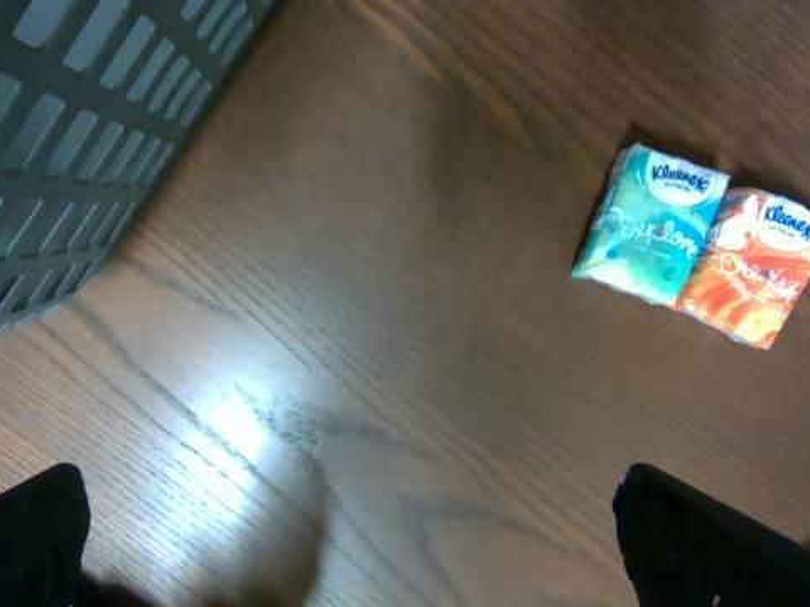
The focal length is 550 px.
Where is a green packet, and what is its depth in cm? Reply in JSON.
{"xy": [643, 247], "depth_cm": 28.4}
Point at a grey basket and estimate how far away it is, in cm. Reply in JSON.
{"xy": [2, 112], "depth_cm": 15.1}
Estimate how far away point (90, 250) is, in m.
0.29
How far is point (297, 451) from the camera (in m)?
0.34
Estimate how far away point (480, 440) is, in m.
0.33
